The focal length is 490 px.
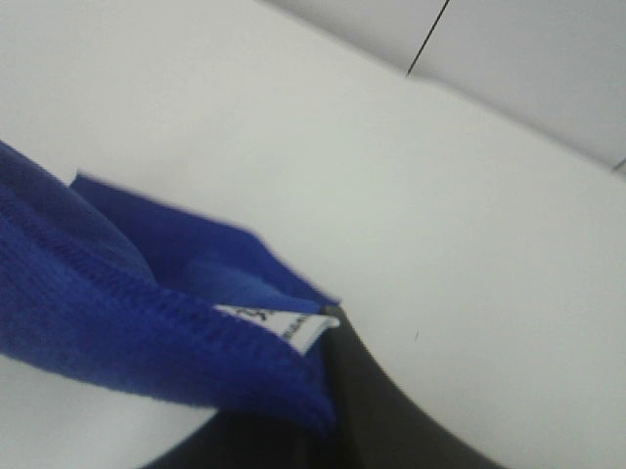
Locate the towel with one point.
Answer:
(117,331)

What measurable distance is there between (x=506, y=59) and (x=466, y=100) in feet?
0.295

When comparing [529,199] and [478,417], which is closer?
[478,417]

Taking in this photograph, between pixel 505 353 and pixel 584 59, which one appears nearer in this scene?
pixel 505 353

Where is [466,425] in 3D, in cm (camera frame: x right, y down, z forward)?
(16.1, 21.9, 52.0)

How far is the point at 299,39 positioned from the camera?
2.678ft

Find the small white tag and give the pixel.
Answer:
(284, 324)

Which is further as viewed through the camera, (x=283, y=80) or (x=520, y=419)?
(x=283, y=80)

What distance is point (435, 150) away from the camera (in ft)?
2.501

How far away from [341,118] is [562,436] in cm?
49.4

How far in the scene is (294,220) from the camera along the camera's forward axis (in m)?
0.607

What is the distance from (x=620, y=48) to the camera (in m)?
0.731

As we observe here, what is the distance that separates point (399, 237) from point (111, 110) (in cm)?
40.1

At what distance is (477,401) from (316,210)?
0.287 meters

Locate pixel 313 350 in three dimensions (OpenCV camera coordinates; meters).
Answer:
(0.000, 0.027, 0.098)

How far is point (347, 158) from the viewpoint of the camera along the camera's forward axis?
69.6 cm

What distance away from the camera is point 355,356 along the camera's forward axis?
9.2 cm

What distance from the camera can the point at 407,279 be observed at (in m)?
0.604

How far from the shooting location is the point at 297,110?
0.721m
